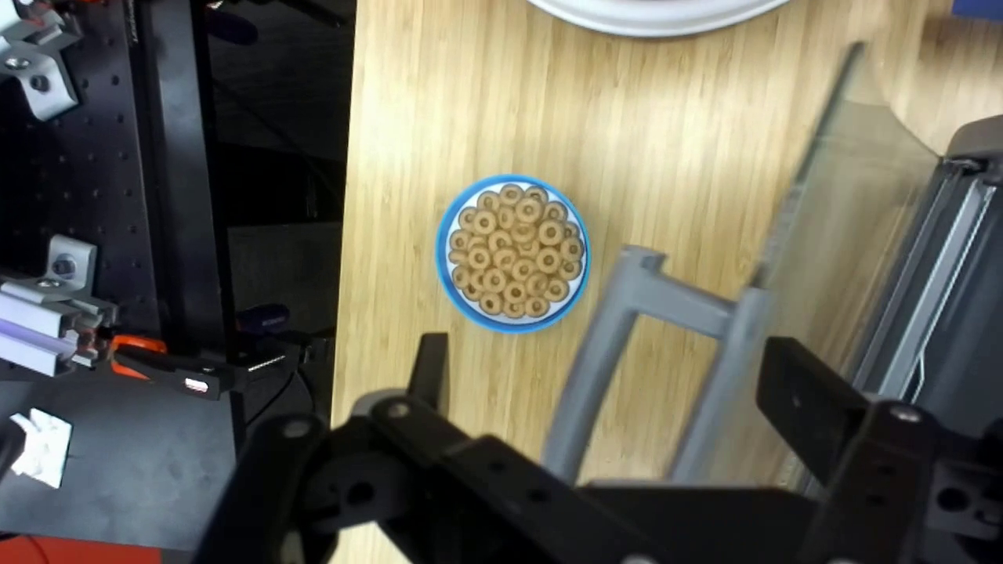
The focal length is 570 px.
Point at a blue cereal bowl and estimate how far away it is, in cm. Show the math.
Pixel: (512, 254)
Endpoints: (513, 175), (513, 334)
Apparent size = 334 - 175 = 159 px
Physical size: about 10.2 cm
Depth = focal length * physical size / apparent size = 570 * 10.2 / 159 = 36.6 cm
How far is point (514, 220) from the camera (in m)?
0.359
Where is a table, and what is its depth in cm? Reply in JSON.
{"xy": [395, 141], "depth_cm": 41.0}
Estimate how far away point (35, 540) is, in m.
0.706
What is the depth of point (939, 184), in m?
0.285
